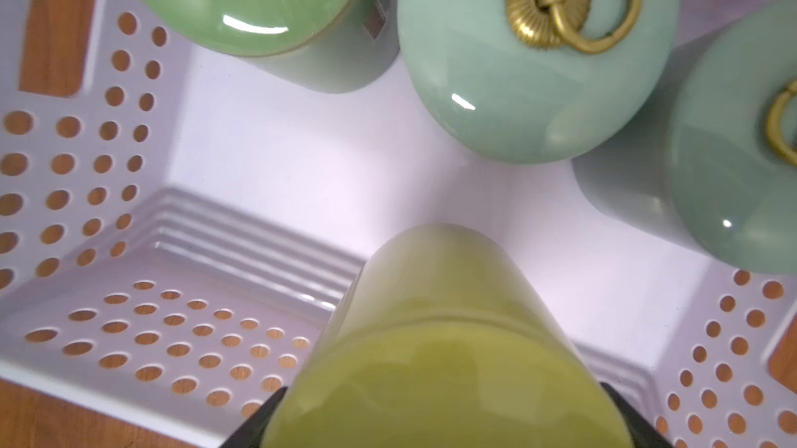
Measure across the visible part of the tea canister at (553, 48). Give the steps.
Physical size: about 7.5 cm
Opposite edges: (401, 48), (670, 48)
Apparent size = 670 - 401 = 269 px
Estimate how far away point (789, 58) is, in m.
0.089
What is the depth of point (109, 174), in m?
0.152
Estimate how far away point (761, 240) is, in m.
0.101
